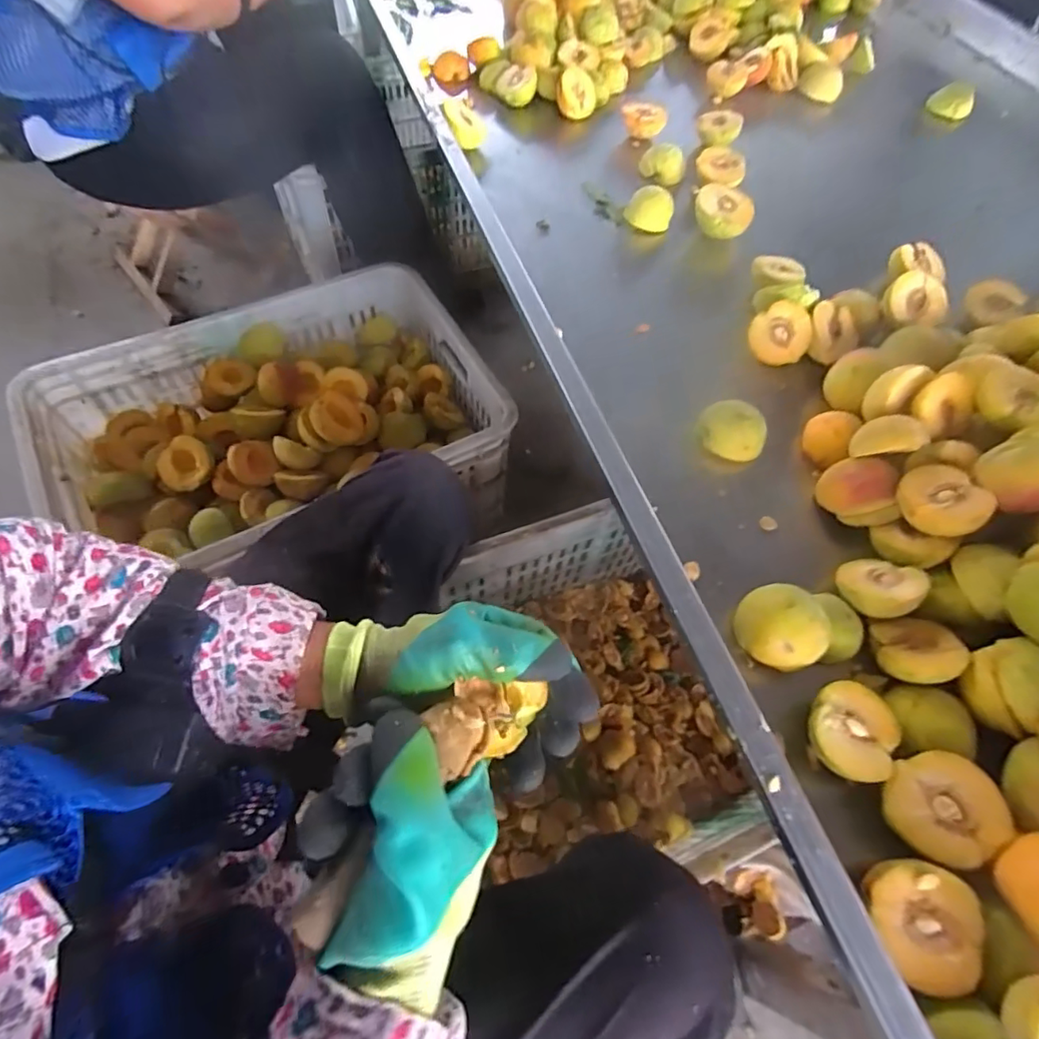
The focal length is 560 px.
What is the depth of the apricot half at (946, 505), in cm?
44.2
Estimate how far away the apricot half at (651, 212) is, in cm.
69.4
